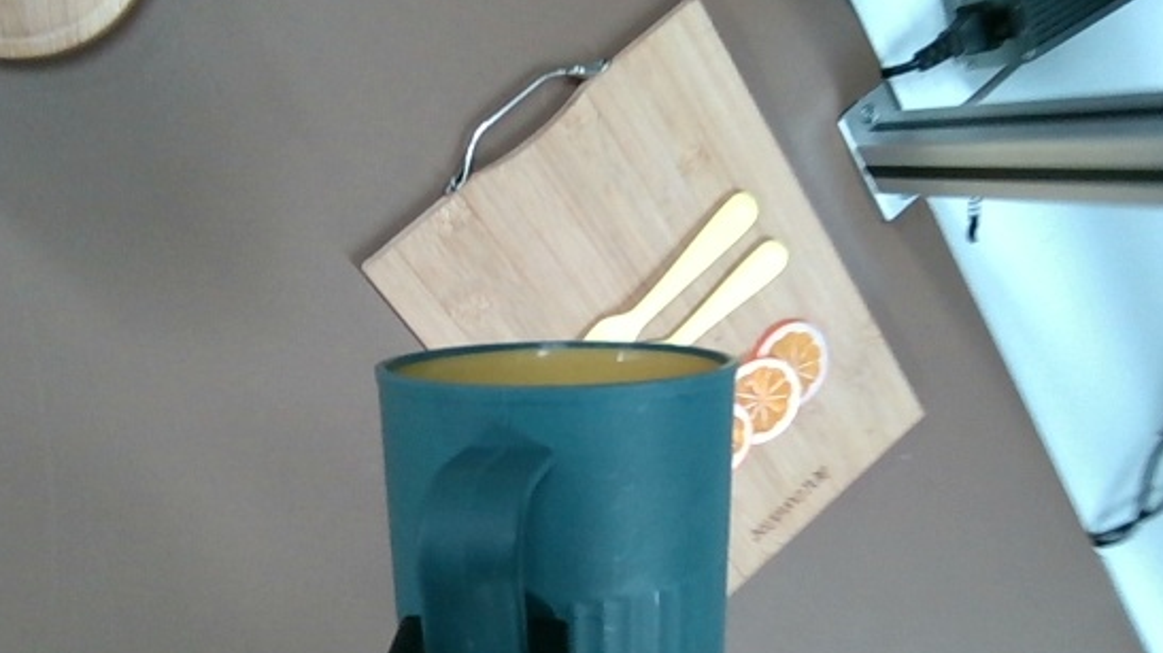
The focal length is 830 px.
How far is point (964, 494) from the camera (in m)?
0.640
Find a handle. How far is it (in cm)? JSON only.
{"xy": [596, 69], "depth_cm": 45.1}
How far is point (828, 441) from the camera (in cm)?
56.1
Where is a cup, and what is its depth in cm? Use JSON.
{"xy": [558, 473], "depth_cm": 15.1}
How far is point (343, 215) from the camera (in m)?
0.435
